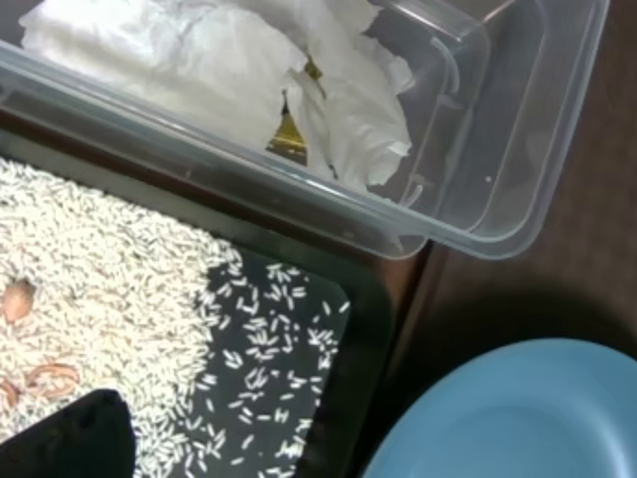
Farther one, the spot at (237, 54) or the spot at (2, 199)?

The spot at (2, 199) is farther.

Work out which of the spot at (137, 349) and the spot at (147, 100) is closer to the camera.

The spot at (147, 100) is the nearer one.

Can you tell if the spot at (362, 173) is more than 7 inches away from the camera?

Yep

